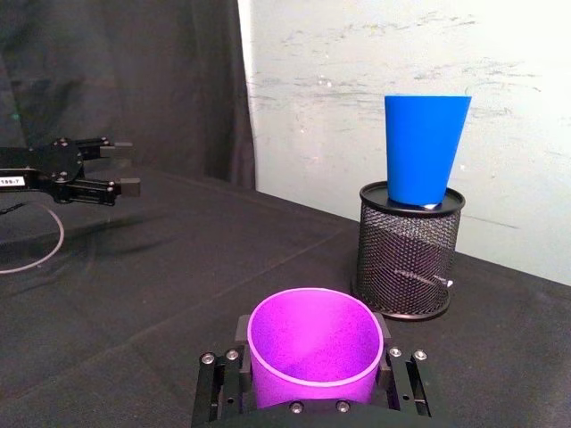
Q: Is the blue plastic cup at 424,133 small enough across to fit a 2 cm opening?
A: Nope
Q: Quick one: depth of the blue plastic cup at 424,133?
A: Roughly 25.3 cm
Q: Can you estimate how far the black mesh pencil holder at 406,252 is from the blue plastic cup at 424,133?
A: Roughly 9.2 cm
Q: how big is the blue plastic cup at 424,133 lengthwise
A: Roughly 8.2 cm
